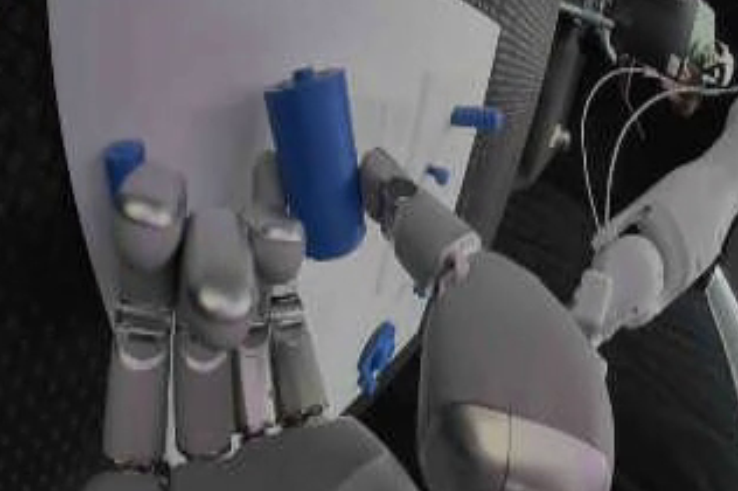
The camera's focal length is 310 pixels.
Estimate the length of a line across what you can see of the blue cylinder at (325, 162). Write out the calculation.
Physical size ~ 3.1 cm
Edges: (280, 170), (356, 157)
Size in pixels = sqrt((356 - 280)**2 + (170 - 157)**2) = 77 px
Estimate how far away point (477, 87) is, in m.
0.311
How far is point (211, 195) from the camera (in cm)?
13.7
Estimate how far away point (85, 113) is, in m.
0.085
